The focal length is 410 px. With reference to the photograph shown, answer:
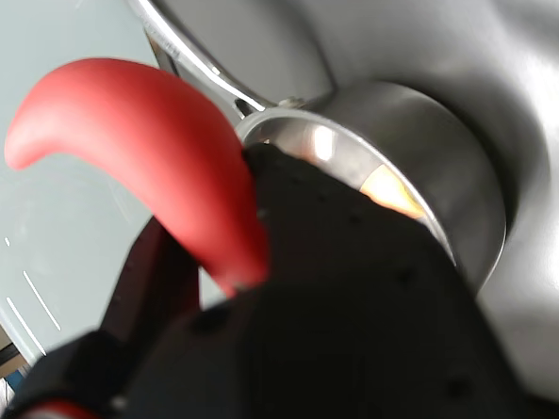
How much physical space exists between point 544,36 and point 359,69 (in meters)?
0.15

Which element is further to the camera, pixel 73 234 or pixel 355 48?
pixel 73 234

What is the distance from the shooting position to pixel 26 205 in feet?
1.35

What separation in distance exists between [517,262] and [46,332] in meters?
0.52

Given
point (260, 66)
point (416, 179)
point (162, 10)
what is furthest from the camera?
point (260, 66)

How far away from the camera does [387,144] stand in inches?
7.59

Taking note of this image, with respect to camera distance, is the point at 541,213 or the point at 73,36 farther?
the point at 73,36

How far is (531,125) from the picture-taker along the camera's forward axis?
20.9 cm

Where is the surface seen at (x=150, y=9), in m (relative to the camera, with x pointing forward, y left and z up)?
(0.269, 0.099, 0.154)

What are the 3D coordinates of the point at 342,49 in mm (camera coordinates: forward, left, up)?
(295, -49, 125)

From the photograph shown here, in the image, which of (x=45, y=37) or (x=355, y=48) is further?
(x=45, y=37)

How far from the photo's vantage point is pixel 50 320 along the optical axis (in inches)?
16.99

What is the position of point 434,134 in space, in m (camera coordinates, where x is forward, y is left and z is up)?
(0.213, -0.087, 0.042)

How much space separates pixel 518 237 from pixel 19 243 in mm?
512

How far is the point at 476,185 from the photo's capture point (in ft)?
0.69

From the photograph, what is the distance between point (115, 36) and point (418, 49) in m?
0.40

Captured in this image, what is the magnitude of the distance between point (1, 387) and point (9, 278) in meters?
3.73

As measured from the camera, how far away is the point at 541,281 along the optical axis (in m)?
0.25

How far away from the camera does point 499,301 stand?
0.968 feet

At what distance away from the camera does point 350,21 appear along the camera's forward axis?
27.3 centimetres

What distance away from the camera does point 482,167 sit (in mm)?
221

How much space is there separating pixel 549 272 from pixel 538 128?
0.11 metres

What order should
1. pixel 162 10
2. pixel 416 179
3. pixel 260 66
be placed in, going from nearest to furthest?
pixel 416 179 < pixel 162 10 < pixel 260 66
